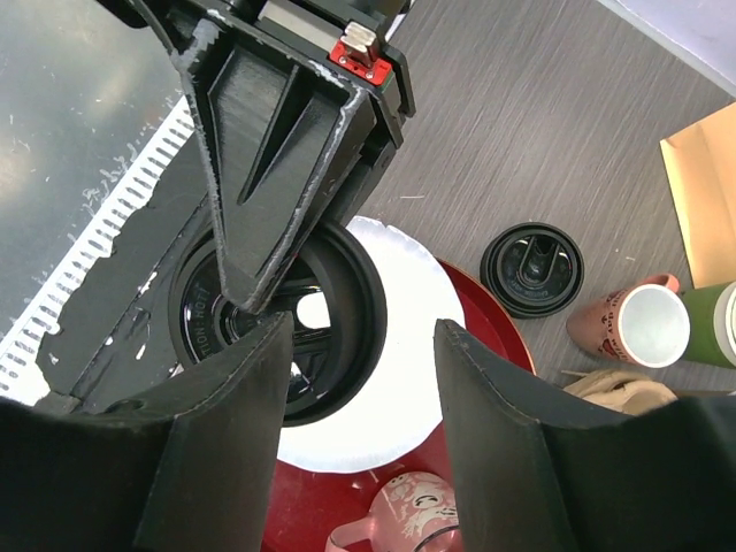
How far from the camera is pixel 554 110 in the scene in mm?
476

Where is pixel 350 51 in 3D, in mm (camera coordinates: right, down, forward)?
(-6, -67, 135)

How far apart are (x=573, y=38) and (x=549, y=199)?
18.8cm

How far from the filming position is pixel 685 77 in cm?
50.9

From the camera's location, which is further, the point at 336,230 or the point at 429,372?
the point at 429,372

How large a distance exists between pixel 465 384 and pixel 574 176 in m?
0.44

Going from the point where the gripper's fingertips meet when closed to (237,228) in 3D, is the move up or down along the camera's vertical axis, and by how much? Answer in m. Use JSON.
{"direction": "up", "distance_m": 0.034}

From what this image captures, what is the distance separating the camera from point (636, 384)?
363mm

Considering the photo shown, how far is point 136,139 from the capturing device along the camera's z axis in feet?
1.31

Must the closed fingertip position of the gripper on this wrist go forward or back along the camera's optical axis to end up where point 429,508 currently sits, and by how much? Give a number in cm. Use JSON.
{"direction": "forward", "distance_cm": 16.8}

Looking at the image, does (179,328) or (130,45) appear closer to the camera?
(179,328)

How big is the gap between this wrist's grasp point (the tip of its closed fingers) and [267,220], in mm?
48

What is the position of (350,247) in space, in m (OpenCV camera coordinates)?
(-0.007, -0.010, 0.163)

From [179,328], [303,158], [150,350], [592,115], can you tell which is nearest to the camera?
[303,158]

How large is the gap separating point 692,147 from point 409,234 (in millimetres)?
307

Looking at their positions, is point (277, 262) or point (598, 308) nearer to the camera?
point (277, 262)

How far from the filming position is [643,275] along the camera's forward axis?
0.47m

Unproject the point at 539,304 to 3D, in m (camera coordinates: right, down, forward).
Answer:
(0.151, 0.025, 0.398)

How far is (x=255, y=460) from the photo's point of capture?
100 millimetres

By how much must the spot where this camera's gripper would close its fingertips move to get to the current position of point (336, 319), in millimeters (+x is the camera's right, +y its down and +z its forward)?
(-9, -3, 4)

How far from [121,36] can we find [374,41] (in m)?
0.39

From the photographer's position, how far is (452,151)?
1.481 ft

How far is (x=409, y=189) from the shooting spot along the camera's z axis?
439 millimetres

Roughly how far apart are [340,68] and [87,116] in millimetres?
359

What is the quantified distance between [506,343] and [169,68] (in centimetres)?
40.4

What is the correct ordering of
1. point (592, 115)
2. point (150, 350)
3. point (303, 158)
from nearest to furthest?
point (303, 158), point (150, 350), point (592, 115)

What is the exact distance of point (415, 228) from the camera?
0.43 metres
